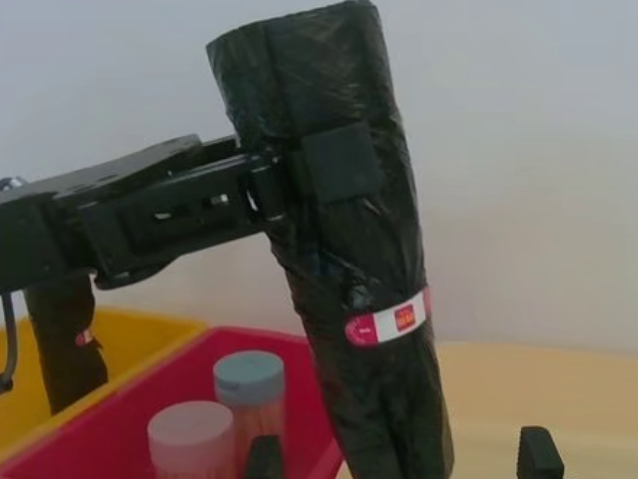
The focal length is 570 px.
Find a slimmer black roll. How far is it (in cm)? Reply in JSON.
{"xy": [301, 74], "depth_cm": 14.4}
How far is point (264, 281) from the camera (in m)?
0.542
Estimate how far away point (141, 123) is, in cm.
51.4
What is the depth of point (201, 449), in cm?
32.0
